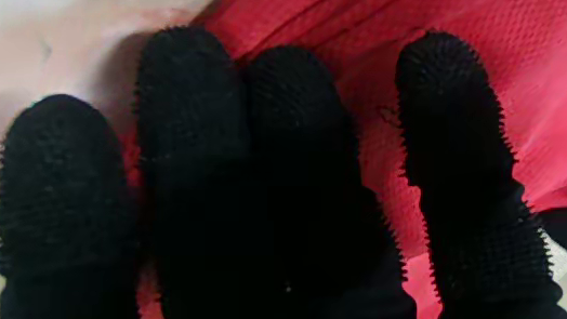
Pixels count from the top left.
the spot at pixel column 423, row 53 distance from viewpoint:
10.4 centimetres.
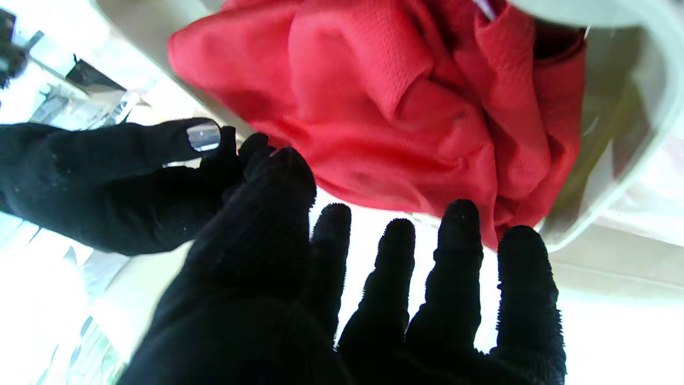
the spot at pixel column 466, row 289 distance from viewpoint:
11.0 centimetres.
